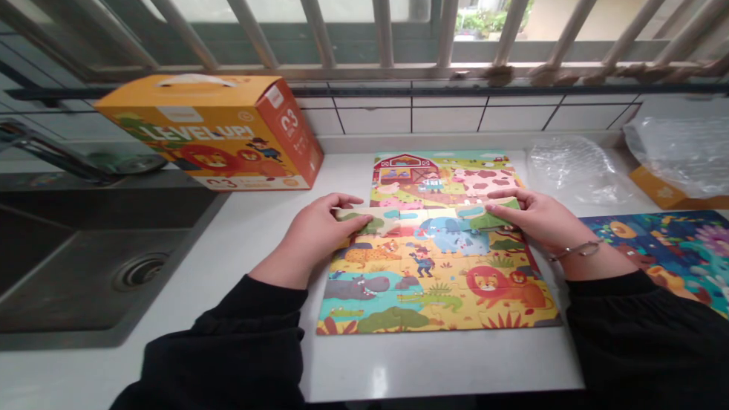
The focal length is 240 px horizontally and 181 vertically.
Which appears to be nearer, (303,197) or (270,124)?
(270,124)

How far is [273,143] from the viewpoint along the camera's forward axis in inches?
15.09

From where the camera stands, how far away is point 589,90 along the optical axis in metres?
0.356

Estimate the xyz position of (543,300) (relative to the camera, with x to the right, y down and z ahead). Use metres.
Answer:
(0.238, 0.171, 0.289)

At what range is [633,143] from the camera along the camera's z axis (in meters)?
0.343

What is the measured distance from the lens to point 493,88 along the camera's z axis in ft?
1.257

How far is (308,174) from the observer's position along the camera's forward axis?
489 millimetres

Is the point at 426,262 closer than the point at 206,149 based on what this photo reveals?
Yes

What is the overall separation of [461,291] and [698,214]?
47.5cm

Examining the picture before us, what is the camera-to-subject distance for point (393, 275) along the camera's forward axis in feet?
1.155

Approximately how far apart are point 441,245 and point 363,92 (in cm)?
38.7

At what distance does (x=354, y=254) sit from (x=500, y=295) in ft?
0.731

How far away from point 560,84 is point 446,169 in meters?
0.293

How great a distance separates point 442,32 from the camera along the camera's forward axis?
0.329 meters

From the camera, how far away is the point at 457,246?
363 millimetres

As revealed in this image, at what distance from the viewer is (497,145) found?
19.98 inches

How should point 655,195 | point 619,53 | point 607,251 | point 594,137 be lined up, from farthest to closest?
point 594,137 > point 655,195 > point 619,53 > point 607,251

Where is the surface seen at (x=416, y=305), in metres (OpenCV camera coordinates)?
(0.072, 0.177, 0.322)

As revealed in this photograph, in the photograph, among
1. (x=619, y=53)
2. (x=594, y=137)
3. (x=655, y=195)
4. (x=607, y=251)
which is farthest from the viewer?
(x=594, y=137)

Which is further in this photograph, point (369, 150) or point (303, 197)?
point (369, 150)

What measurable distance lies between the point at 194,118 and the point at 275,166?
0.410ft

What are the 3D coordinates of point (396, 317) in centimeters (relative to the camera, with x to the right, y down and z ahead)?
(4.4, 19.0, 31.7)

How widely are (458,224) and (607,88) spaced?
0.447 metres
